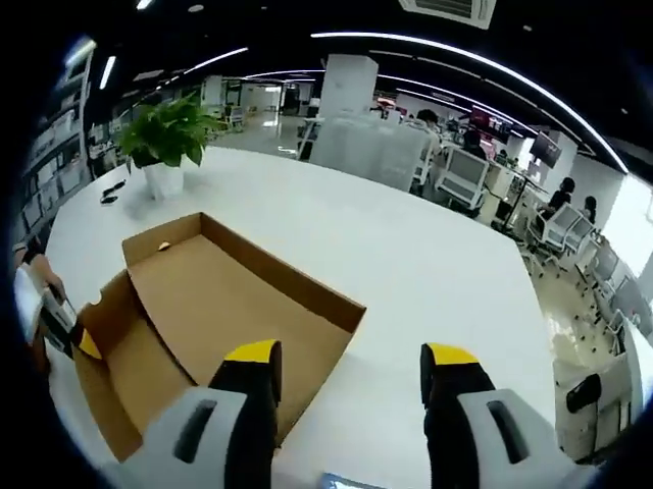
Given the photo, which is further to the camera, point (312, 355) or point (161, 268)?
point (161, 268)

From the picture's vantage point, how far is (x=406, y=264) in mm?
433

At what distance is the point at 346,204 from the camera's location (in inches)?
23.63

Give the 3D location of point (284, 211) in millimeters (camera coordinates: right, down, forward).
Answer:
(-145, -94, 523)

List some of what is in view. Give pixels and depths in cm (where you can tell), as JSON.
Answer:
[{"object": "box", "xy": [219, 316], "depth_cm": 19.2}, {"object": "potted plant", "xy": [162, 143]}]

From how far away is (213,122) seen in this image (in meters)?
0.493

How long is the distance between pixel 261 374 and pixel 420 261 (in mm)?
427

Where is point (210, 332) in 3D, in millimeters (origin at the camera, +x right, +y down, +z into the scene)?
(-129, 83, 172)

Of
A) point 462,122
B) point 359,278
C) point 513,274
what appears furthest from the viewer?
point 462,122

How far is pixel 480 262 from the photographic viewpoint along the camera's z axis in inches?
19.01

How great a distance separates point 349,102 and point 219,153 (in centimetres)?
482.0

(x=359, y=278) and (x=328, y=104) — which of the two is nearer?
(x=359, y=278)

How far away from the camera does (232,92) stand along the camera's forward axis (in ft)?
14.620

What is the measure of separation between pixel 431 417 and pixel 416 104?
591.4cm

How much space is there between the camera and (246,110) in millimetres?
4806

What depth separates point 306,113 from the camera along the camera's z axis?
4.792 m

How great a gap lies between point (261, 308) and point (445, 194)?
2372 millimetres

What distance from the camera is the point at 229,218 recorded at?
18.31 inches
